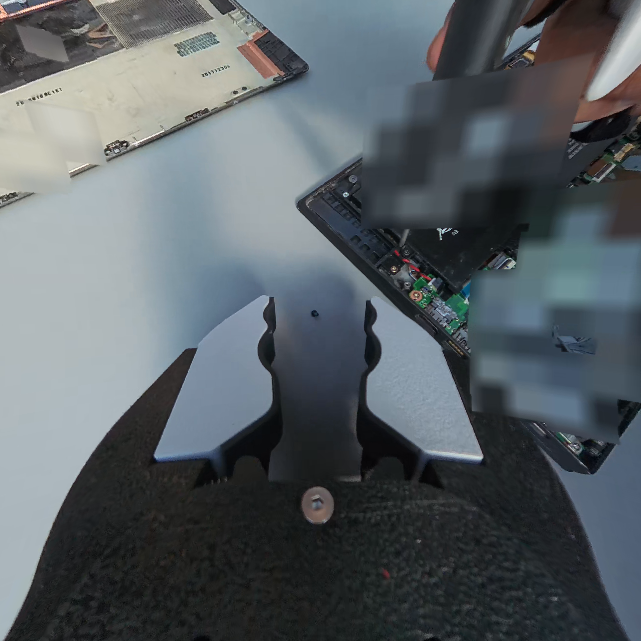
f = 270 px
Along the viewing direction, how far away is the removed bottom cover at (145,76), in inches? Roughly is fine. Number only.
8
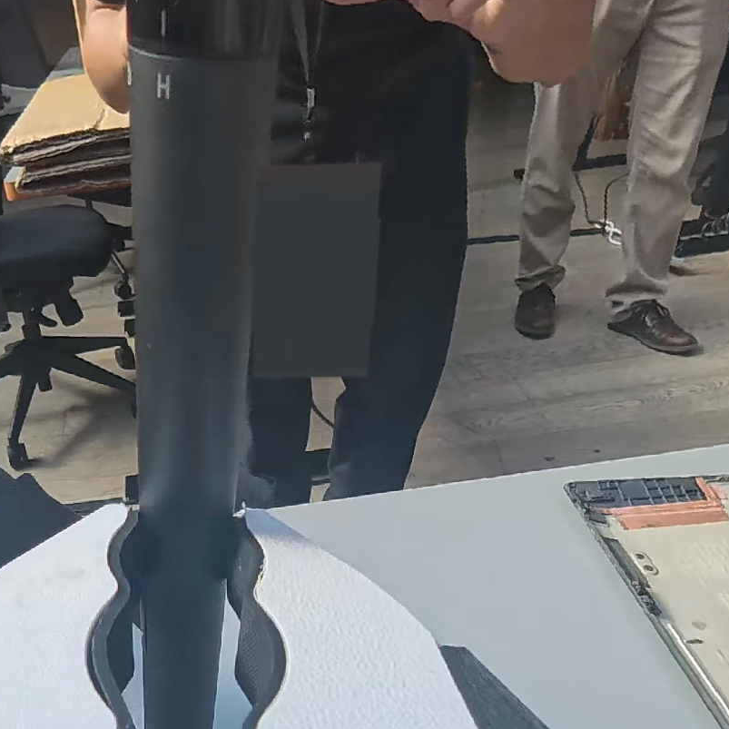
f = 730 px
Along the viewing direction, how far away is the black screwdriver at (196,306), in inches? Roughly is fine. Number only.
4
